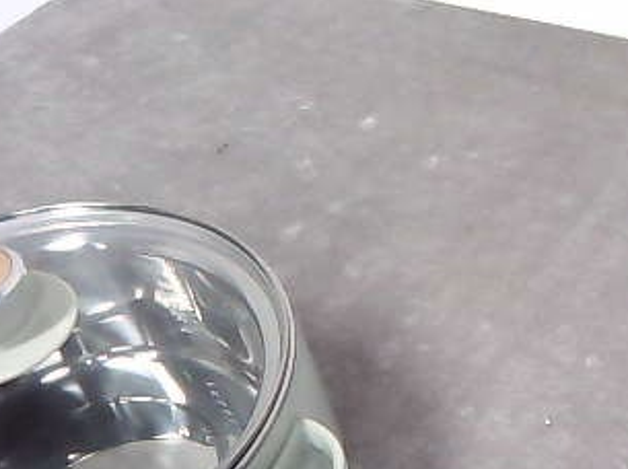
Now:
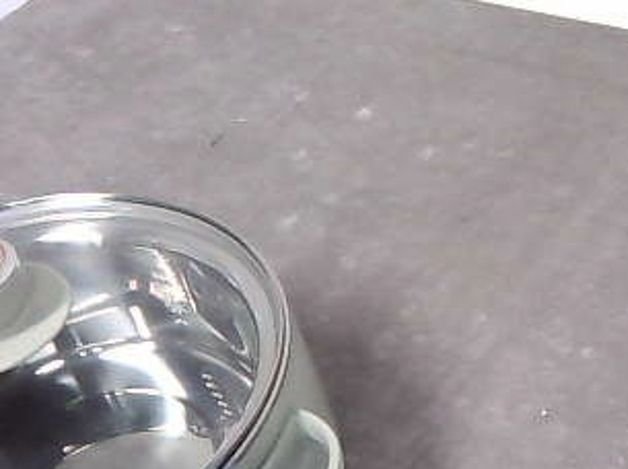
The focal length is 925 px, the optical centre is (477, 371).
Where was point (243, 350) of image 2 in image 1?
[249, 359]
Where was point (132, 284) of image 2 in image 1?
[138, 293]
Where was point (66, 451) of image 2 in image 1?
[71, 459]
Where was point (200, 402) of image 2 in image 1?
[205, 410]
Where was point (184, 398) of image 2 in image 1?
[189, 406]
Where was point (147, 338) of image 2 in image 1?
[153, 346]
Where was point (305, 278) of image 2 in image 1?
[310, 287]
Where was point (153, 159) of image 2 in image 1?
[158, 168]
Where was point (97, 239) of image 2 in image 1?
[103, 248]
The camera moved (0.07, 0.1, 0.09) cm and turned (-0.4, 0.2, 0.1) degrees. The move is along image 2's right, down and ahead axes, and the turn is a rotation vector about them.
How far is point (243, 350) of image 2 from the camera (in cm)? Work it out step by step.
Same point in image 1: (249, 359)
Lens distortion: small
With the camera's turn undone = (249, 359) rotated by (0.4, -0.2, -0.1) degrees = (246, 353)
Shift in x = 246 - 243 = 3 px, too small to triangulate
Depth by eye ≈ 47.2 cm
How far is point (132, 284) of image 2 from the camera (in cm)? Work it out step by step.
Same point in image 1: (138, 293)
Lens distortion: small
With the camera's turn undone = (138, 293) rotated by (0.4, -0.2, -0.1) degrees = (134, 287)
Shift in y = 287 - 284 = 3 px, too small to triangulate
Depth by eye ≈ 49.3 cm
